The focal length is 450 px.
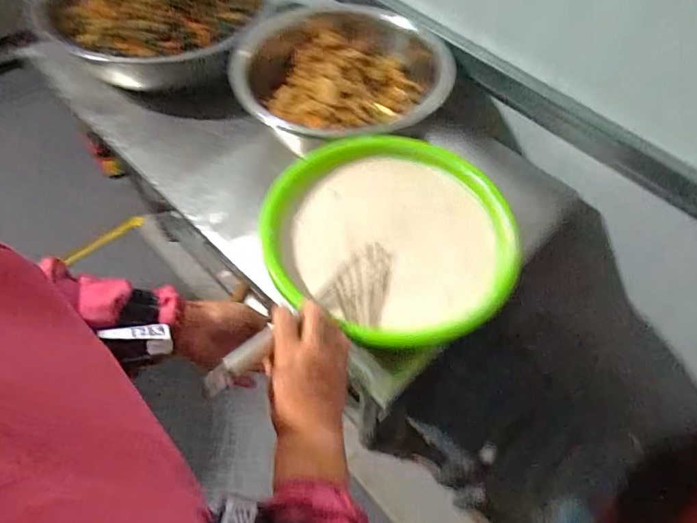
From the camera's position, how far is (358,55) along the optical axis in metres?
0.950

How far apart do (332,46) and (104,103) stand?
491 millimetres

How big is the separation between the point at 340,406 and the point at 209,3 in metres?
0.890

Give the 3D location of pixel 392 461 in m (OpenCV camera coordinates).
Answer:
(0.125, 0.558, 1.264)

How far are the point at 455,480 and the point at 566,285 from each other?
618 millimetres

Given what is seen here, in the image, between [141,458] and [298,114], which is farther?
[298,114]

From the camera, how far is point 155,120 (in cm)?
97.7

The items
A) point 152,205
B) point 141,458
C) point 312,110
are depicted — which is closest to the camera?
point 141,458

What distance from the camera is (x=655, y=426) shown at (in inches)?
37.86

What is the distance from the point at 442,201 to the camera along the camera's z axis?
2.376 feet

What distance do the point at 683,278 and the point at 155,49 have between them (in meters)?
1.148

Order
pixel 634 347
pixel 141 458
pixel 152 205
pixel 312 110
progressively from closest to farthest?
pixel 141 458, pixel 312 110, pixel 634 347, pixel 152 205

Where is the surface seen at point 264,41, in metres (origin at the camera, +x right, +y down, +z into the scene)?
(-0.182, -0.483, 1.014)

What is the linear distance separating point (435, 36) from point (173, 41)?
1.765 ft

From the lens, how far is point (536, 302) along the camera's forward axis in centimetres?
101.5

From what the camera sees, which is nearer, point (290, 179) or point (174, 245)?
point (290, 179)

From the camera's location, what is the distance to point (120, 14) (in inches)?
38.25

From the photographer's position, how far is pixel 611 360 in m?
0.974

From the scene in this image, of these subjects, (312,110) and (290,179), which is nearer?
(290,179)

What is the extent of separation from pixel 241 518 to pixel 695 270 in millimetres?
875

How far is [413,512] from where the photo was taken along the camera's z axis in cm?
121.4

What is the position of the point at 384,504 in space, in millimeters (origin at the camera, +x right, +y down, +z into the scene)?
(100, 654, 1221)

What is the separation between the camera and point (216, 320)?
0.548 meters
